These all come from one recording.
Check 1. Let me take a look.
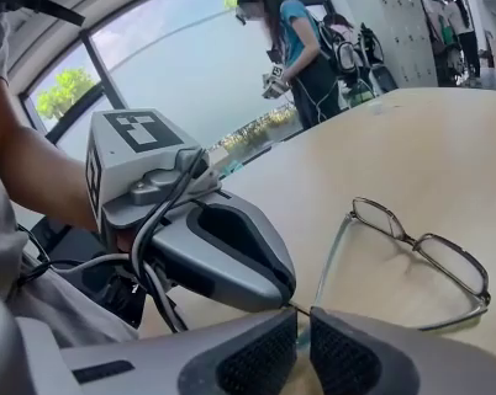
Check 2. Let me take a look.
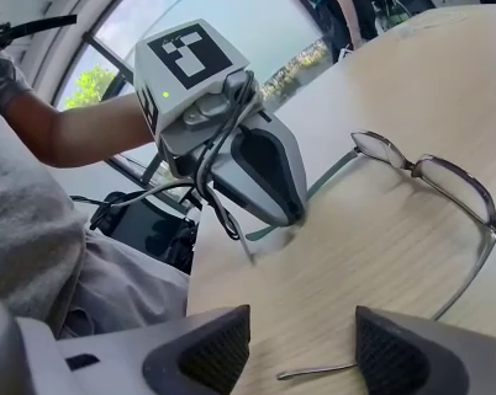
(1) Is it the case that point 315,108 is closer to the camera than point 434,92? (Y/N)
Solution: N
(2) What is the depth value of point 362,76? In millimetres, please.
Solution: 278
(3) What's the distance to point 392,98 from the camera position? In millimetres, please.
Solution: 178
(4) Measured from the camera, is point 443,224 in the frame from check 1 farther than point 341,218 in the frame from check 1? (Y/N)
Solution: N
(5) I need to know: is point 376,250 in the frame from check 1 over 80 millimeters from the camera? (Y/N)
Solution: Y
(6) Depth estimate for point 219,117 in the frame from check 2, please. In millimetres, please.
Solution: 165
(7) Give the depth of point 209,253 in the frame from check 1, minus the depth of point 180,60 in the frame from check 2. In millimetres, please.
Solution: -25
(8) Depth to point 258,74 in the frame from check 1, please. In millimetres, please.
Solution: 1955
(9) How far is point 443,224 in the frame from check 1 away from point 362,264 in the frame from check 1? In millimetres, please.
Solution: 88
